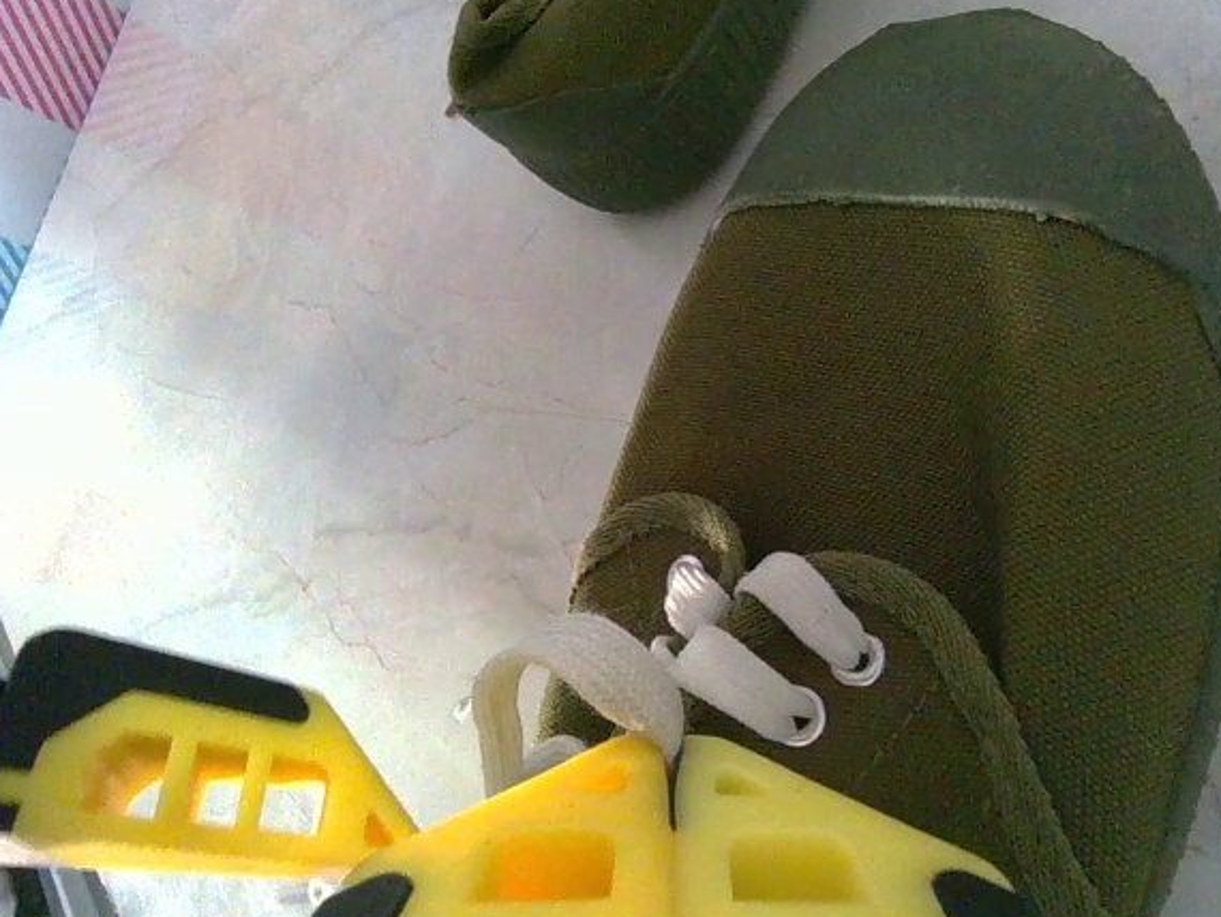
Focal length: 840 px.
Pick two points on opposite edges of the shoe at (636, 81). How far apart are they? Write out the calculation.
Actual size ≈ 7.3 cm
Opposite edges: (450, 81), (767, 81)
Size in pixels = 767 - 450 = 317 px
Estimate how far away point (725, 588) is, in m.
0.12
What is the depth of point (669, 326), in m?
0.16
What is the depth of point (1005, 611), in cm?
11.2
